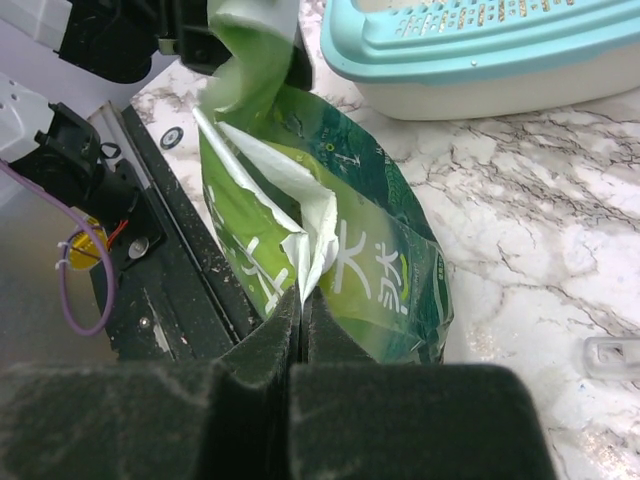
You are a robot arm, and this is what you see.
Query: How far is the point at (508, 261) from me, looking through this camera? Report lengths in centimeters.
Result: 31.1
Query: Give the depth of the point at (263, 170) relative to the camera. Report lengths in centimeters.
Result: 15.4
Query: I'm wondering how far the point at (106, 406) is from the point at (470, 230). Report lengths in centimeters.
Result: 33.6
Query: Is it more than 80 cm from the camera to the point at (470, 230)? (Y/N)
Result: N
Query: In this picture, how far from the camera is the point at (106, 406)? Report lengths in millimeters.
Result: 32
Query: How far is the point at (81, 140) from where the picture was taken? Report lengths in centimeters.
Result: 43.1
